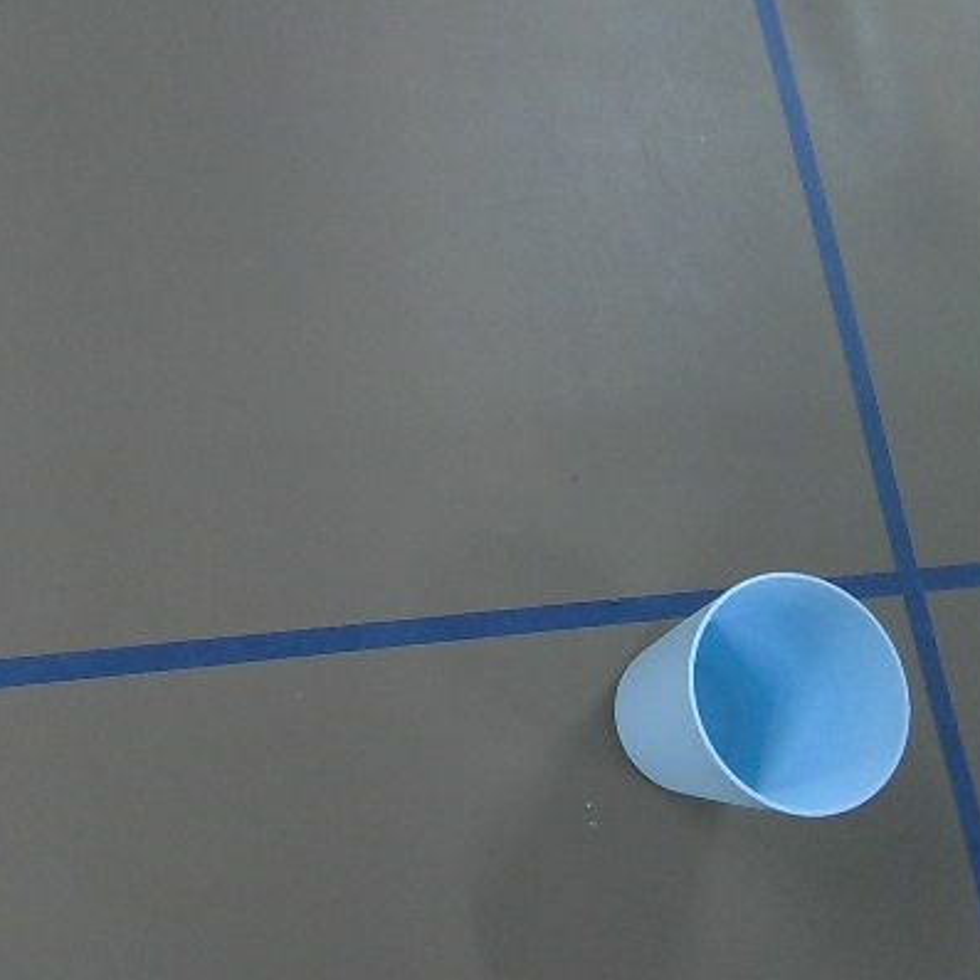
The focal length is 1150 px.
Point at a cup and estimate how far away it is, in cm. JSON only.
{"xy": [771, 704], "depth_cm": 43.5}
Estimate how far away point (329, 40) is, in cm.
49.7
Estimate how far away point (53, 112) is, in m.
0.464
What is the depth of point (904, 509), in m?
0.490
